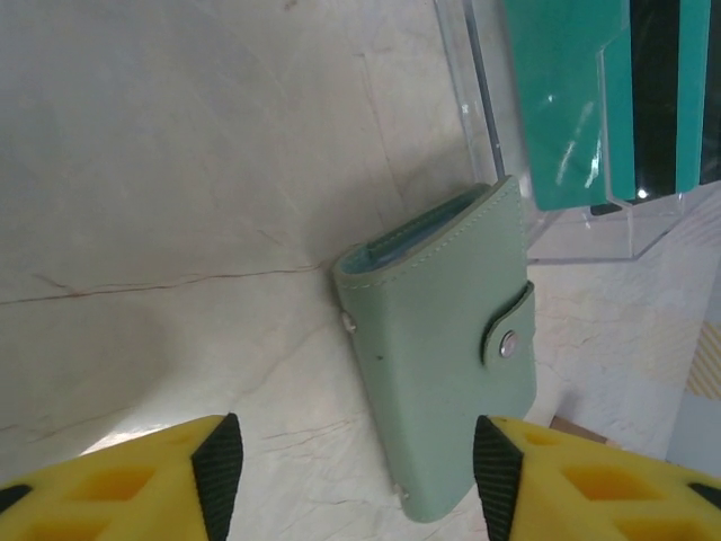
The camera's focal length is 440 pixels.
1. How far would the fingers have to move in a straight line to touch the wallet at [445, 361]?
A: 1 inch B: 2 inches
B
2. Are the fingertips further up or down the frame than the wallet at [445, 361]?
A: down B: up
A
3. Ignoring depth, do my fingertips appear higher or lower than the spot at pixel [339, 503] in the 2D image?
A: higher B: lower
A
